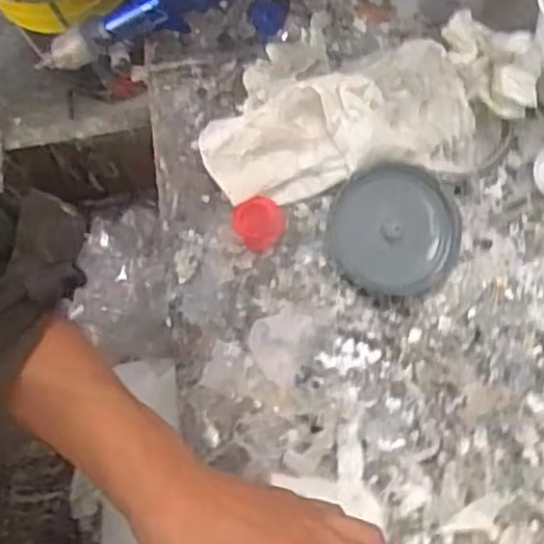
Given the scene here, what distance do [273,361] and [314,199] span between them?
13.5cm

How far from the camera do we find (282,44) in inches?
23.62

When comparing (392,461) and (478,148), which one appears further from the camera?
(478,148)

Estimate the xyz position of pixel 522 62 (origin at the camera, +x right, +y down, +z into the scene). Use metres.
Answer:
(0.197, -0.164, 0.547)

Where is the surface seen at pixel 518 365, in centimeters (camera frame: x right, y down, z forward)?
(18.9, 7.1, 55.2)

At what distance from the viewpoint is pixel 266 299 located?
583 millimetres

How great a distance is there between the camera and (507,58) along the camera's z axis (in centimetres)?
55.5

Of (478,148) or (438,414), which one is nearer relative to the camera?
(438,414)

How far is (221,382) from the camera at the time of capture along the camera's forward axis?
575 millimetres

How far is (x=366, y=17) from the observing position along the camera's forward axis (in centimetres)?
64.6

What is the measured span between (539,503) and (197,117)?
0.414 metres

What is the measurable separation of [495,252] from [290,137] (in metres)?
0.189

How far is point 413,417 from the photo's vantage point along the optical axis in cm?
54.7

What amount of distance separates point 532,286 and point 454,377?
0.096 m

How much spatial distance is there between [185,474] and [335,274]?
0.235 m

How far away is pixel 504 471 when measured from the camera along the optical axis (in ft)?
1.746

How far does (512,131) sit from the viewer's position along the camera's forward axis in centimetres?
59.8

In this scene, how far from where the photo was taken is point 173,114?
64.8 centimetres

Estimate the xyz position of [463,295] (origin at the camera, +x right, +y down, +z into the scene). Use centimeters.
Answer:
(15.1, 1.9, 56.7)

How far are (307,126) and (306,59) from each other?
5.6cm
